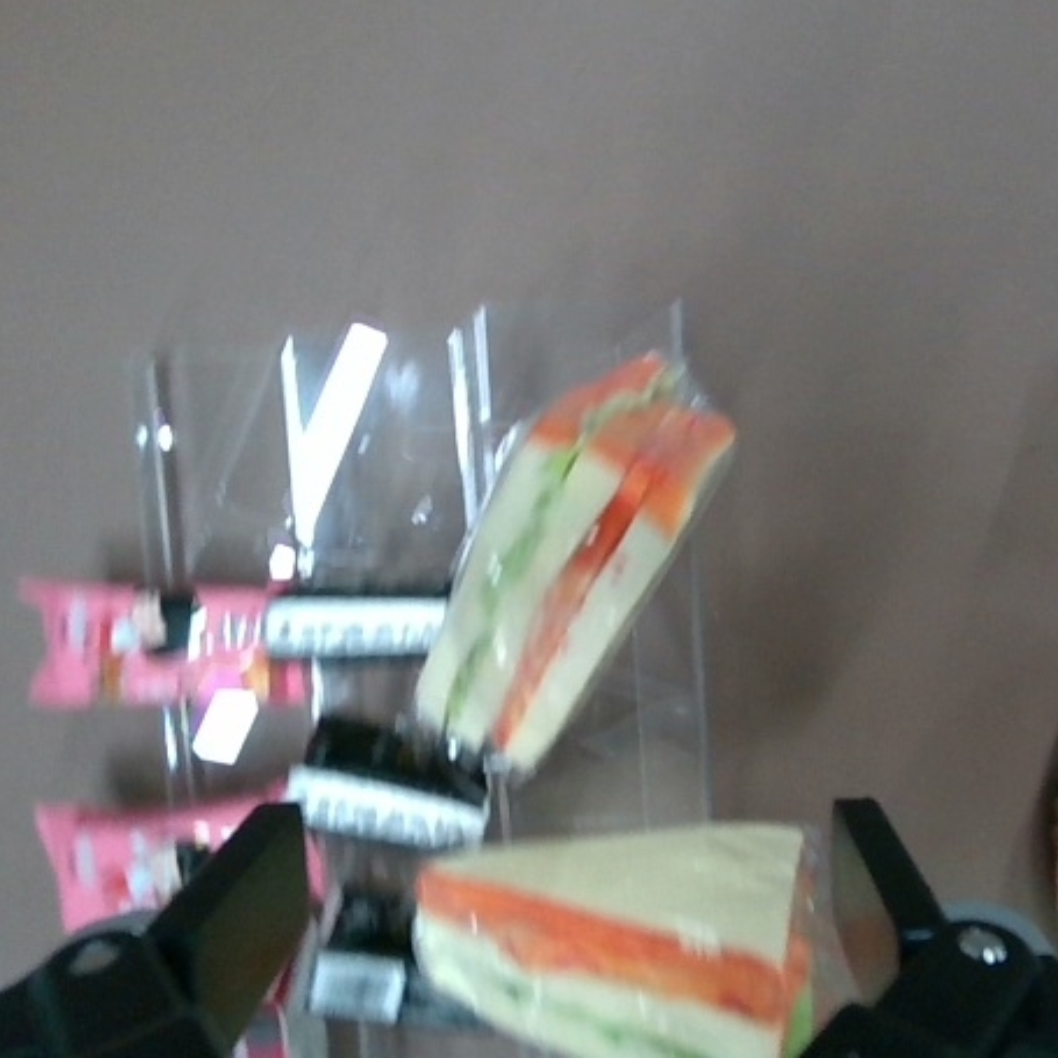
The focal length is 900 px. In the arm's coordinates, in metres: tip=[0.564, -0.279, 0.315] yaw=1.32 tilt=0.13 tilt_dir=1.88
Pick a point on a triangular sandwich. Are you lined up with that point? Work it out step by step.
Triangular sandwich: at (626, 931)
Spot straight below the gripper: (562, 662)
Offset right in the image ~ 0.017 m
Offset up in the image ~ -0.083 m
Image right, in the arm's axes = (cos(yaw), sin(yaw)) = (cos(1.32), sin(1.32)) = (0.248, 0.969)
Image up, in the arm's axes = (-sin(yaw), cos(yaw)) = (-0.969, 0.248)
Move = offset right * image right + offset up * image up = 0.017 * (0.248, 0.969) + (-0.083) * (-0.969, 0.248) = (0.085, -0.004) m
New position = tip + move = (0.564, -0.279) + (0.085, -0.004) = (0.649, -0.283) m
Distance to move = sqrt(0.085**2 + (-0.004)**2) = 0.085 m
Lined up (within 0.02 m)? 0.085 >= 0.02, so no
